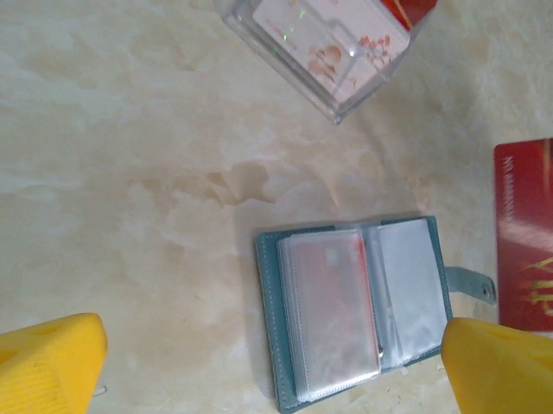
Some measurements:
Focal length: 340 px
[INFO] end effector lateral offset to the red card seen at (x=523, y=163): 10.4 centimeters to the right.
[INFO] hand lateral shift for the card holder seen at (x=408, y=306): 9.6 centimeters to the right.
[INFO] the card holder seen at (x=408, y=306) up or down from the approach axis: Down.
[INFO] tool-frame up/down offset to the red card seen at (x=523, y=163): 2.8 centimeters up.
